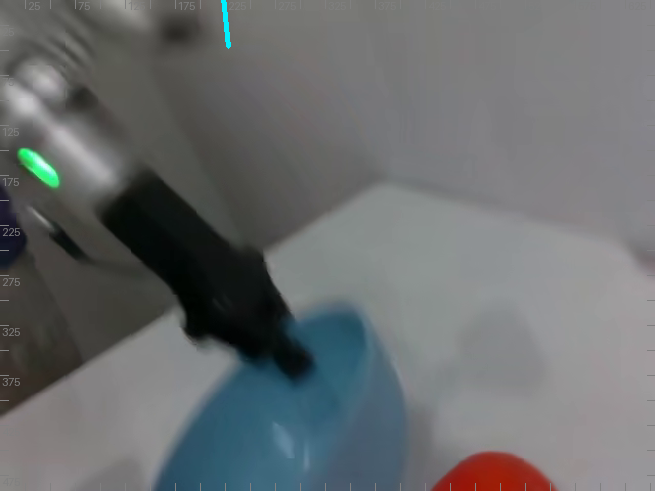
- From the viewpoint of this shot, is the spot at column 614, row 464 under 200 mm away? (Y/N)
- N.
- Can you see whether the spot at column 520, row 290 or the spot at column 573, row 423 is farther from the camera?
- The spot at column 520, row 290.
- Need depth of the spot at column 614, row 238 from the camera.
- Around 535 mm.
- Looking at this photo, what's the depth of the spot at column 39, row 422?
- Around 645 mm.
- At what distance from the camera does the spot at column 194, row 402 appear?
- Around 574 mm.
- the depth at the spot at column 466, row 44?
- Around 559 mm.
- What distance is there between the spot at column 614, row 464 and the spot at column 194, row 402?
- Around 360 mm.
